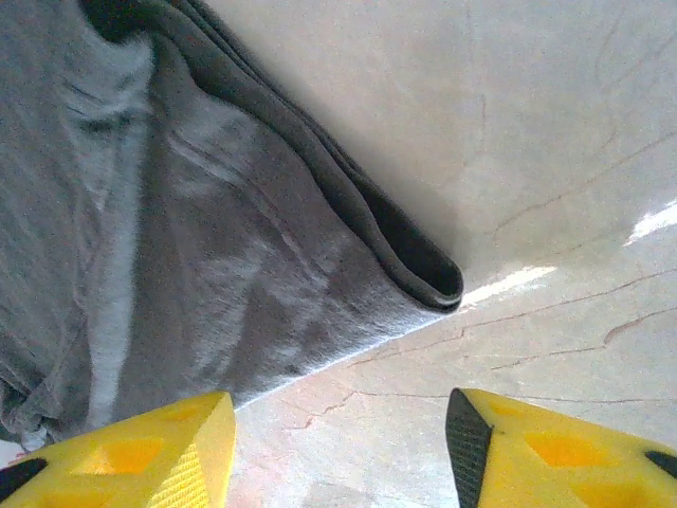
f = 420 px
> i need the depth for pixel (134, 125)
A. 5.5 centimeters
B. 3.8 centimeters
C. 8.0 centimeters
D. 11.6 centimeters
D.
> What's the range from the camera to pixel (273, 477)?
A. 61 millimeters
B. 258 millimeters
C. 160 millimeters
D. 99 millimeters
B.
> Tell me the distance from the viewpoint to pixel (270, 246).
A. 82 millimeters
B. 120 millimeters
B.
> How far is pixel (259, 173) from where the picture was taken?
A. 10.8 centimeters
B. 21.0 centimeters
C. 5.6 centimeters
A.
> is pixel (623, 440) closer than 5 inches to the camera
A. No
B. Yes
B.
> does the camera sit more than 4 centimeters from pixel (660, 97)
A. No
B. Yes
B.
